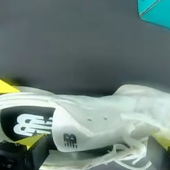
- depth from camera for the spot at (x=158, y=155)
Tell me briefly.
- It's roughly 3.1 inches from the lens.
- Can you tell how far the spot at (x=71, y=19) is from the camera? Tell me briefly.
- The depth is 7.6 inches.
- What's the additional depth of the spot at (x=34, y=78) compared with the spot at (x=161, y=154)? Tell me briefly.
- I'd say 4.7 inches.
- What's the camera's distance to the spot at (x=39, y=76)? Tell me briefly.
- Somewhere near 7.7 inches.
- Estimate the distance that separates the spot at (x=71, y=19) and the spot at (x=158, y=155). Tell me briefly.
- Around 8.0 inches.
